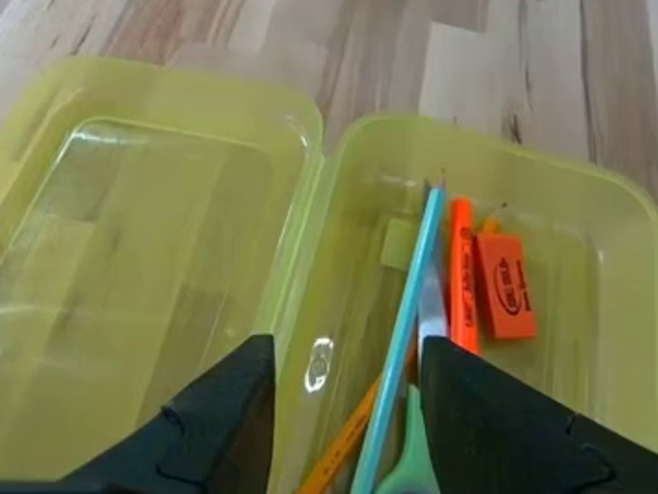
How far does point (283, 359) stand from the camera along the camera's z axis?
9.39 inches

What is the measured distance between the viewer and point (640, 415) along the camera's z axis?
0.242 metres

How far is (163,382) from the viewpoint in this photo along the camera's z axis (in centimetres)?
22.8

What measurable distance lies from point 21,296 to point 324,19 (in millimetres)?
210

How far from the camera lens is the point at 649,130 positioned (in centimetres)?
32.5

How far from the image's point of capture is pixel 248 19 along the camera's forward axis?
0.321 meters

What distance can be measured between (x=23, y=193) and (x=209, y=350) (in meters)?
0.109

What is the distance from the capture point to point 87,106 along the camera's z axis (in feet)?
0.923

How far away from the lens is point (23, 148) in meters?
0.266

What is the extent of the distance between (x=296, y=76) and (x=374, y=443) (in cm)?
18.5

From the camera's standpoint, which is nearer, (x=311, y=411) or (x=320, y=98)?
(x=311, y=411)

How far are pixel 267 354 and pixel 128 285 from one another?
165 mm

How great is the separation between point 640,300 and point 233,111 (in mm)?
203

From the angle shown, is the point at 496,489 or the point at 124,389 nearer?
the point at 496,489

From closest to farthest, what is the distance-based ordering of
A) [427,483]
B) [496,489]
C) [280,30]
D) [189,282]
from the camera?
[496,489] < [427,483] < [189,282] < [280,30]

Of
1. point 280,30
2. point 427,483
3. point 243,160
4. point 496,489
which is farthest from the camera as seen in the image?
point 280,30

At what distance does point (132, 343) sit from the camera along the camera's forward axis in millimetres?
233

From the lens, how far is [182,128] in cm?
28.3

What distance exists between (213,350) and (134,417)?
0.039 metres

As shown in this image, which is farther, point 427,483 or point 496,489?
point 427,483

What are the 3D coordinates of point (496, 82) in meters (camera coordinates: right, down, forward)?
(0.089, -0.088, 0.325)

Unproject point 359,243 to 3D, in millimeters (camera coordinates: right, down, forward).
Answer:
(13, -1, 268)

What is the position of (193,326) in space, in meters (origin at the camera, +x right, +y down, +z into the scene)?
(-0.055, 0.032, 0.240)
